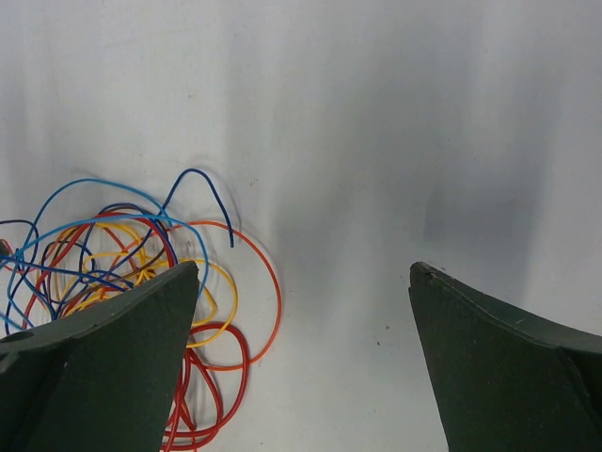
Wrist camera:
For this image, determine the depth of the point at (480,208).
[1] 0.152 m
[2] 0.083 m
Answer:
1
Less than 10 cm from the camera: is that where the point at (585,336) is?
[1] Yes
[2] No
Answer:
1
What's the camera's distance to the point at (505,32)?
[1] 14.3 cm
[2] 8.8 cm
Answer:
1
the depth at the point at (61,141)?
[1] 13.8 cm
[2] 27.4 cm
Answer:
2
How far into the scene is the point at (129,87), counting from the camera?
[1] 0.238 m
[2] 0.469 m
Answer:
1
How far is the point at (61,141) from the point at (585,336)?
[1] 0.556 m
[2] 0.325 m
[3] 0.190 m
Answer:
2
